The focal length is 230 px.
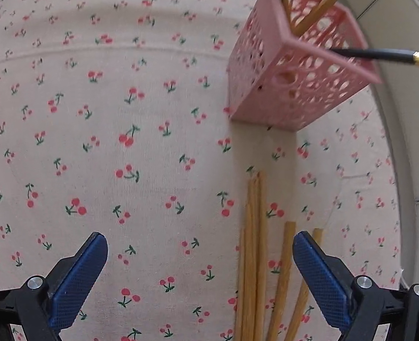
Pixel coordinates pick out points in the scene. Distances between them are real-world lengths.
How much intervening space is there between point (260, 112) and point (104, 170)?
12.4 cm

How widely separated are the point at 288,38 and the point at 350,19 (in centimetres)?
8.8

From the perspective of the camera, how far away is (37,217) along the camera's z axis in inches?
5.22

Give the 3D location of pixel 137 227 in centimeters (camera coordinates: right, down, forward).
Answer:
(-5.0, 4.0, 15.1)

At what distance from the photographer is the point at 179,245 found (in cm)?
15.5

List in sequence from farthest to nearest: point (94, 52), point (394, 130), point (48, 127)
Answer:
point (394, 130), point (94, 52), point (48, 127)

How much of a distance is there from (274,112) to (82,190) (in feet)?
0.507

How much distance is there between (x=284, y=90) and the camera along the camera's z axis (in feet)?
0.439

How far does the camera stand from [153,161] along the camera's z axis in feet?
0.537

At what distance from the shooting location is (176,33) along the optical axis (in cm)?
19.4

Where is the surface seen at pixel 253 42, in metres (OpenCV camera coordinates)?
(0.031, -0.088, 0.138)

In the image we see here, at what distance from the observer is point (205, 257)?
158mm

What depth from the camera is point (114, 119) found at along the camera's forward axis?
16.3 cm

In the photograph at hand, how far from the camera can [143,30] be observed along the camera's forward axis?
186 millimetres

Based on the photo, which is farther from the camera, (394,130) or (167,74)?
(394,130)

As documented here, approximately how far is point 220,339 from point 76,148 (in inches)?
7.34

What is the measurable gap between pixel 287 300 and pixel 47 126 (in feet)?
0.803

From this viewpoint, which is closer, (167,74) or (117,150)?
(117,150)

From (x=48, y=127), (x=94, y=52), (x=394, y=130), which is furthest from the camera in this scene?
(x=394, y=130)

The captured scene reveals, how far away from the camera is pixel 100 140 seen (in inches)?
6.19

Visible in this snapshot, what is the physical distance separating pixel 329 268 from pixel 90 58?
226 mm

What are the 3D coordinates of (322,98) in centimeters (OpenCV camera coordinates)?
(7.7, -4.9, 13.7)

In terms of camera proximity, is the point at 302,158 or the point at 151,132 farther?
the point at 302,158
